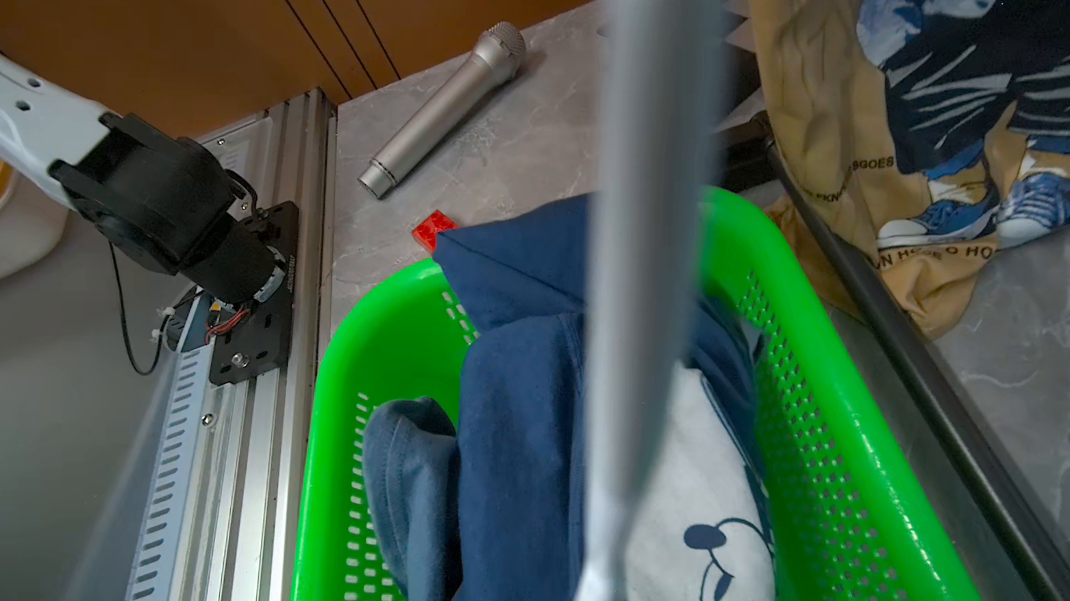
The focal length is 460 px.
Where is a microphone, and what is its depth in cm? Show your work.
Position in the image: (451, 104)
Opposite edges: (360, 182), (521, 35)
Size in pixels = sqrt((521 - 360)**2 + (182 - 35)**2) = 218 px
Actual size ~ 23.1 cm
Distance from the camera = focal length * actual size / size in pixels = 460 * 23.1 / 218 = 48.7 cm
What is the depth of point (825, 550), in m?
0.22
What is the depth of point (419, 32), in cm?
59.3
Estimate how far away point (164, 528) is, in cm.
35.6
